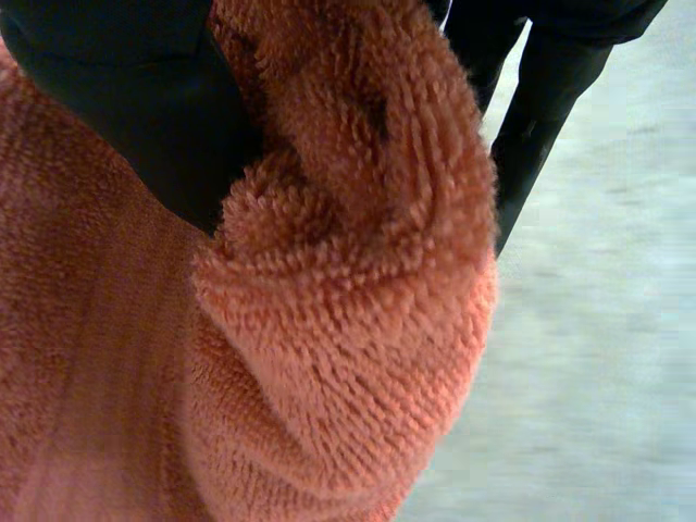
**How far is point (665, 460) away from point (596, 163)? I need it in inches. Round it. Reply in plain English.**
Going straight from point (665, 460) to point (596, 163) covers 16 inches.

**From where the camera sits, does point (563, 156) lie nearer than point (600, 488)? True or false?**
False.

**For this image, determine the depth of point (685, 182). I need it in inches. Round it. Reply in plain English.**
The distance between the lens and point (685, 182) is 26 inches.

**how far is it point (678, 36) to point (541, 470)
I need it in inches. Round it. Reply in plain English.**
Straight-line distance, point (678, 36) to point (541, 470): 31 inches.

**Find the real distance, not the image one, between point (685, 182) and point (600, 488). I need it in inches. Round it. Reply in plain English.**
Between point (685, 182) and point (600, 488), the distance is 19 inches.

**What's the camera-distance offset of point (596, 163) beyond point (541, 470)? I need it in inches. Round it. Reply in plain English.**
The depth of point (596, 163) exceeds that of point (541, 470) by 6 inches.

